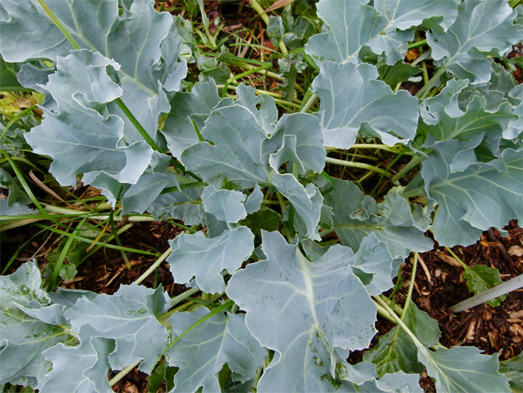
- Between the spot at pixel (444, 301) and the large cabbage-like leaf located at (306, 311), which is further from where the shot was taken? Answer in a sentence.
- Of the large cabbage-like leaf located at (306, 311) and the spot at pixel (444, 301), the one sitting further away is the spot at pixel (444, 301).
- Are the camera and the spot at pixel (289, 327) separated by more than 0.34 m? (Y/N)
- Y
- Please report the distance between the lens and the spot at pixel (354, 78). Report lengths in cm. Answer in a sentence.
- The camera is separated from the spot at pixel (354, 78) by 83.2 cm.
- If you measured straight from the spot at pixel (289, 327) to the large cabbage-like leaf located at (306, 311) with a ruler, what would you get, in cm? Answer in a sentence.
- The estimated distance from the large cabbage-like leaf located at (306, 311) to the spot at pixel (289, 327) is 3.7 cm.
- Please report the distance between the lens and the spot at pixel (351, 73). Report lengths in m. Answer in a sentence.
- The range from the camera to the spot at pixel (351, 73) is 0.829 m.
